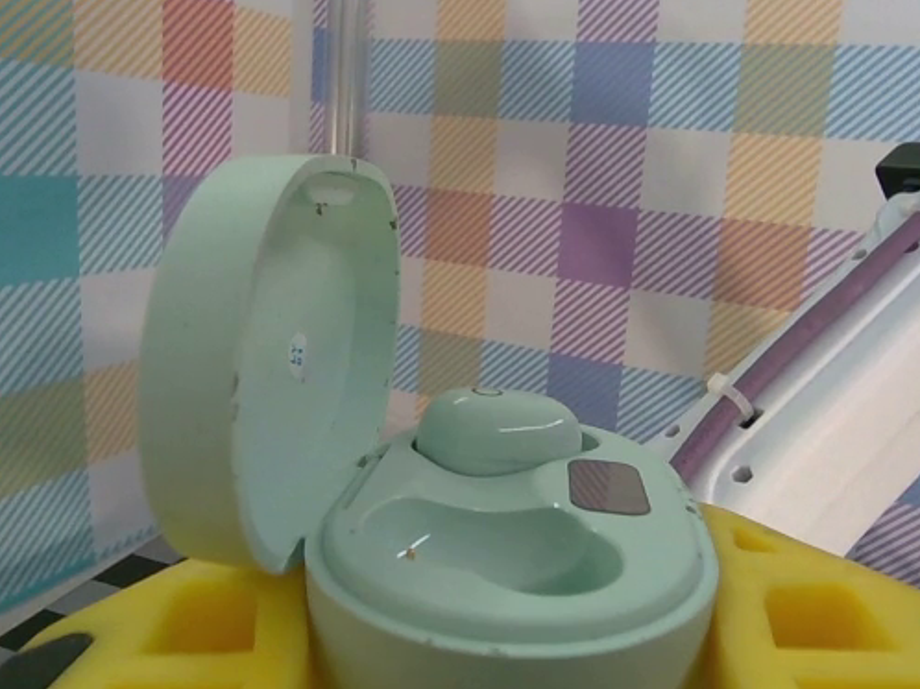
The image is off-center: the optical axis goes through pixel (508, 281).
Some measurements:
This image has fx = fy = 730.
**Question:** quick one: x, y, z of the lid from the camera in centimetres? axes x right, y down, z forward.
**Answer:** (-2.2, 1.5, 5.7)

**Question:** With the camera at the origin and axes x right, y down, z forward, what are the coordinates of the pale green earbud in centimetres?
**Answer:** (-0.4, 1.7, 8.4)

